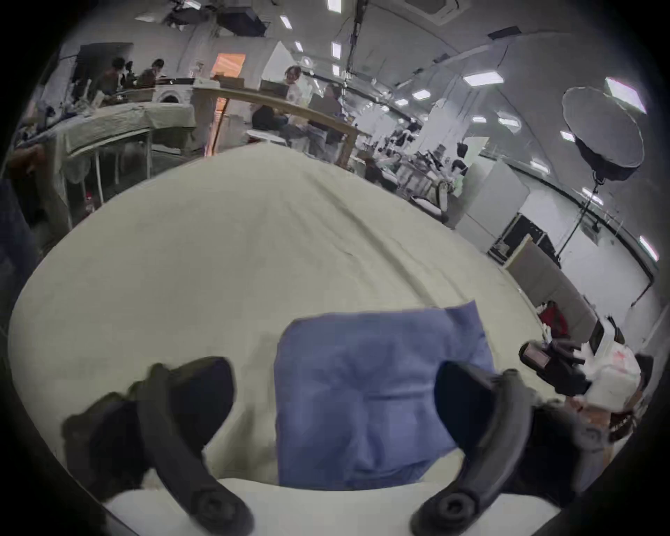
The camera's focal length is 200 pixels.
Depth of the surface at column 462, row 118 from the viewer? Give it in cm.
Its depth is about 386.4 centimetres.
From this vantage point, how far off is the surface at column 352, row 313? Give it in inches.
It's about 8.9 inches away.
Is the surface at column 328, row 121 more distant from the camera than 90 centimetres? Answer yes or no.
yes
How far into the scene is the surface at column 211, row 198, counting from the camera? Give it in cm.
27.9 centimetres from the camera.
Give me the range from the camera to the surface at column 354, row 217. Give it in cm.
The camera is 44.8 centimetres from the surface at column 354, row 217.
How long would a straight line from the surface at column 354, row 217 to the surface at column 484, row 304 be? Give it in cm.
Looks like 41.4 centimetres.
